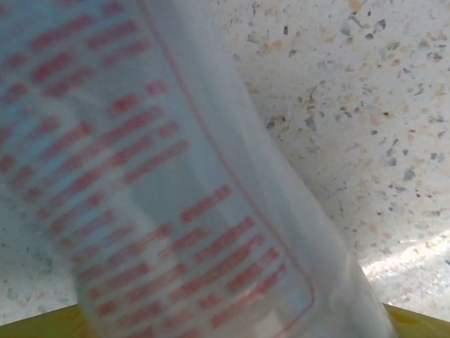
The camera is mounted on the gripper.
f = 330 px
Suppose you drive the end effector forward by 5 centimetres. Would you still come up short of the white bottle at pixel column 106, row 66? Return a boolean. False
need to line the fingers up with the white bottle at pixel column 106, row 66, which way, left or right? Left
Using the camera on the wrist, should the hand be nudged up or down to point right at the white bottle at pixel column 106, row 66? Up
